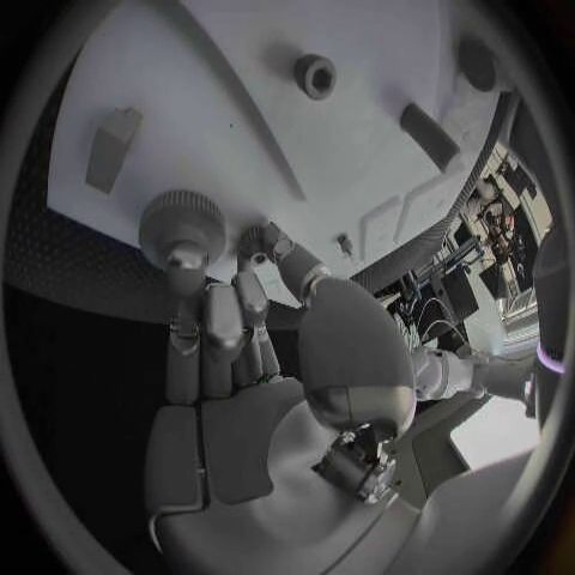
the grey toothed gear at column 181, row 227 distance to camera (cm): 8
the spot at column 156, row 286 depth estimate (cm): 14
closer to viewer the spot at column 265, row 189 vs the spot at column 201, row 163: spot at column 201, row 163
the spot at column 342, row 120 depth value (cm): 6
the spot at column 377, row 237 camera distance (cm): 20
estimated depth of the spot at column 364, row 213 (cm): 15
